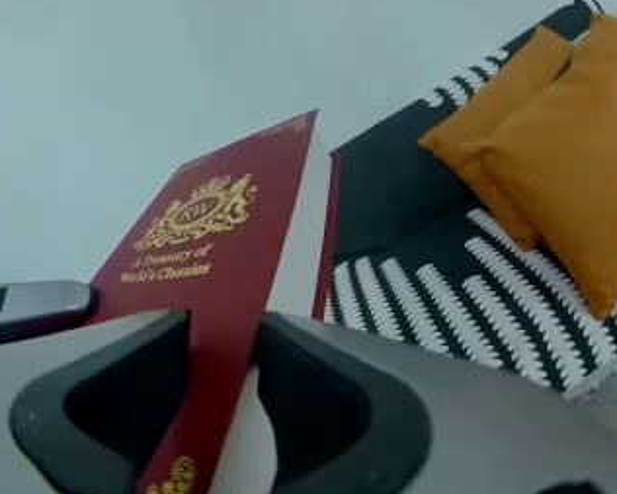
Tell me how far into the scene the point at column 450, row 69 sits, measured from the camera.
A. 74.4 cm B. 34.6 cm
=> A
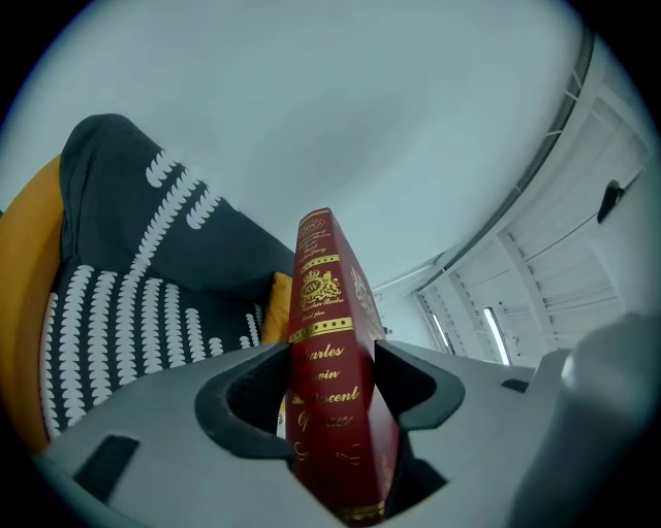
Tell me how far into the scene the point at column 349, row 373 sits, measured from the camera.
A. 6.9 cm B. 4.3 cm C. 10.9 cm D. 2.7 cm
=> A
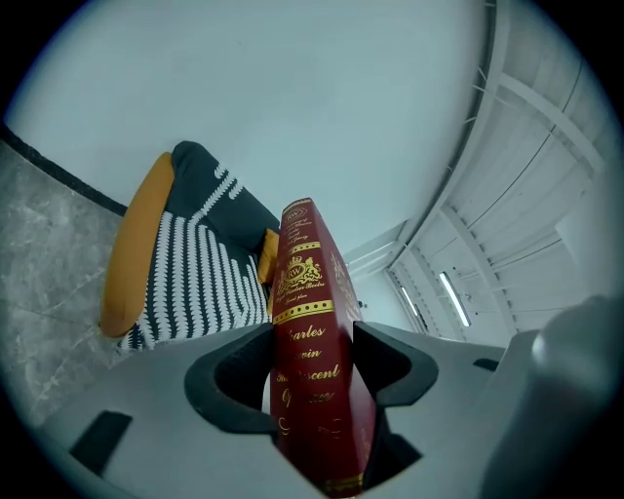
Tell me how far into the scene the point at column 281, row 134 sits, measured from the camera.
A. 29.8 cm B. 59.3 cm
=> B
